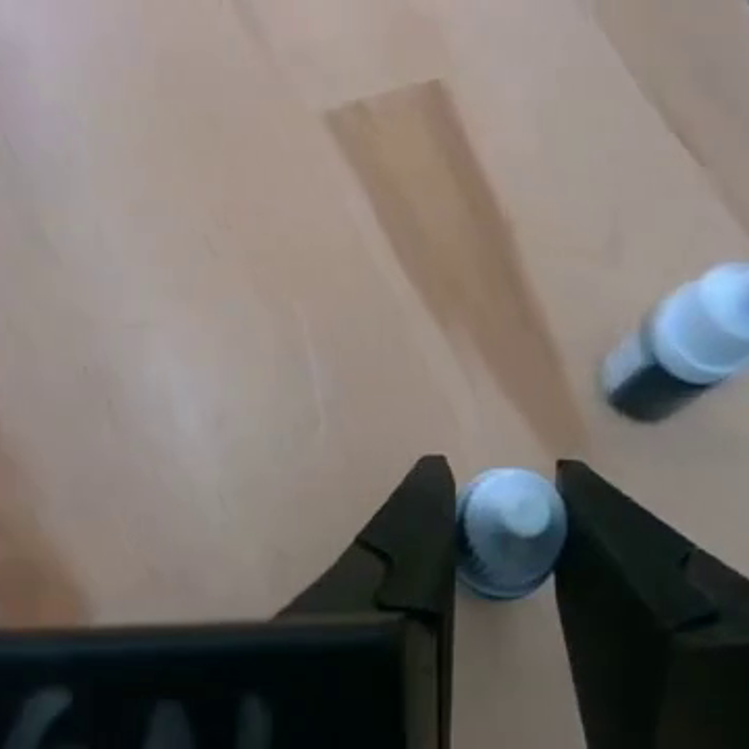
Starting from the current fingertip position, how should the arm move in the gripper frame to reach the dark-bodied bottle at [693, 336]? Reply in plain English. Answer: In the end effector's own frame, reaching the dark-bodied bottle at [693, 336] takes a move of 2.7 cm right, 2.6 cm up and 0.6 cm forward.
